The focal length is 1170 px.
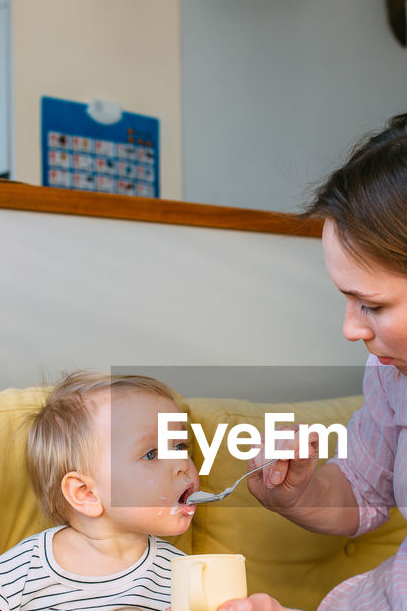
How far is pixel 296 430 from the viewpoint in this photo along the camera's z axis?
1.64m

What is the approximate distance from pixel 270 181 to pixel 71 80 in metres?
0.82

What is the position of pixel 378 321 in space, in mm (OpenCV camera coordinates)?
(195, 18, 1300)

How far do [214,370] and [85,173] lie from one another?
4.54 feet

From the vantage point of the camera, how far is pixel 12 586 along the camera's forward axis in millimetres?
1422

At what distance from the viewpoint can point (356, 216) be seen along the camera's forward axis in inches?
51.3

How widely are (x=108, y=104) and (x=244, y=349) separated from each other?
1.46 meters

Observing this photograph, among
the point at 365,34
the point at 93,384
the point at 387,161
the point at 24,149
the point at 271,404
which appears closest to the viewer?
the point at 387,161

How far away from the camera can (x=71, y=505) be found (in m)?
1.51

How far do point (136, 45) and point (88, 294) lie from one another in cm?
176

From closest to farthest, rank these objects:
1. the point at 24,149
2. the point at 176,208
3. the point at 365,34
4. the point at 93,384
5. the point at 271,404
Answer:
the point at 93,384, the point at 271,404, the point at 176,208, the point at 24,149, the point at 365,34

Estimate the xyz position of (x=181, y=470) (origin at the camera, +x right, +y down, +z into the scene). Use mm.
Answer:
(-29, 219, 1537)

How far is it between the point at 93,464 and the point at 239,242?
1134 mm

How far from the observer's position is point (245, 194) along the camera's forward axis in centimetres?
409

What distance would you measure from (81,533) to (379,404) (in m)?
0.45

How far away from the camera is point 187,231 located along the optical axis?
2470mm

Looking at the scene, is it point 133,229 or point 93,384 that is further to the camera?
point 133,229

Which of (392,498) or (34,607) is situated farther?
(392,498)

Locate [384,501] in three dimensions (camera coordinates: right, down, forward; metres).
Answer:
(0.27, 0.29, 1.69)

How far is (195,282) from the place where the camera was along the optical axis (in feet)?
8.12

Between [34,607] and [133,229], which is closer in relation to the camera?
[34,607]

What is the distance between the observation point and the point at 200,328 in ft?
8.14

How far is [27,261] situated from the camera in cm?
220
